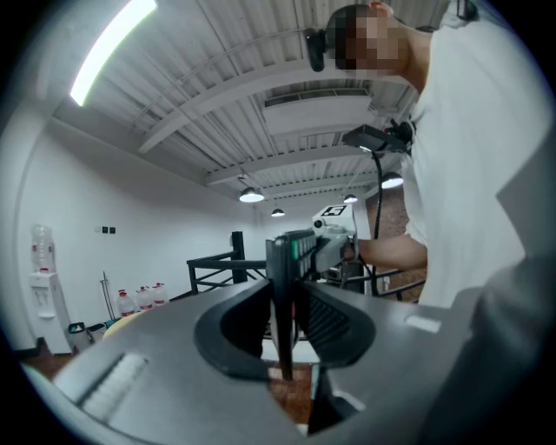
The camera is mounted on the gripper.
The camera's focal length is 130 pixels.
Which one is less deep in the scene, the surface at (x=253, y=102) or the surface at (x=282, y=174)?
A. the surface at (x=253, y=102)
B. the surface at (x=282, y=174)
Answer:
A. the surface at (x=253, y=102)
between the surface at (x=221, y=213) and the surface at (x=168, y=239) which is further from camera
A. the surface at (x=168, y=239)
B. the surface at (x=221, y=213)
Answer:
B. the surface at (x=221, y=213)
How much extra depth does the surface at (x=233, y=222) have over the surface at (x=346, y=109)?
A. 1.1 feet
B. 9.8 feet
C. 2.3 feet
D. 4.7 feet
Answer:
B. 9.8 feet
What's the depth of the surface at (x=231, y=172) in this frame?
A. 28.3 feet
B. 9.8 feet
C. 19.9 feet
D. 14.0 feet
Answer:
B. 9.8 feet
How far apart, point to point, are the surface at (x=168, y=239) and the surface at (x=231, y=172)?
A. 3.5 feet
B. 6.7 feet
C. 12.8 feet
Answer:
B. 6.7 feet
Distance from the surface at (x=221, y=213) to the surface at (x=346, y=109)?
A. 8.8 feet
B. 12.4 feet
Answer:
B. 12.4 feet
